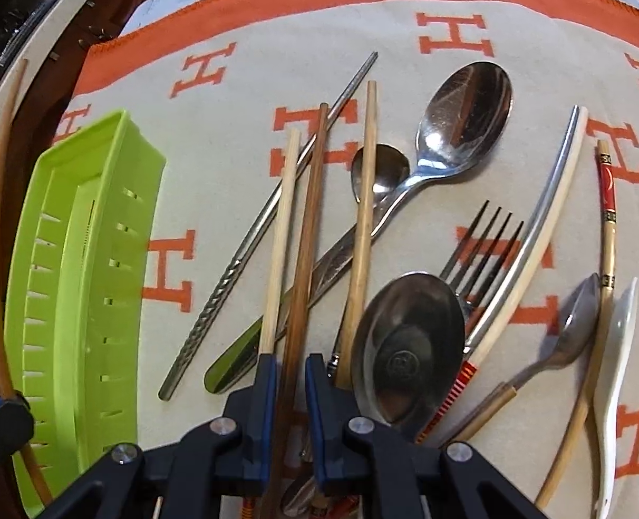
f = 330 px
Estimate the real-world distance between point column 286, row 8 and point column 316, row 233. Use millimeters. No need to be exact. Leave out the unit.

189

Estimate the real-world distance between point column 221, row 232 and point column 345, row 125. Use millimeters. No need to be exact. Leave out the unit.

84

Estimate the real-world distance between point column 138, row 171 and point column 424, row 48. Use millimeters. No need to be exact. Leave out the unit.

182

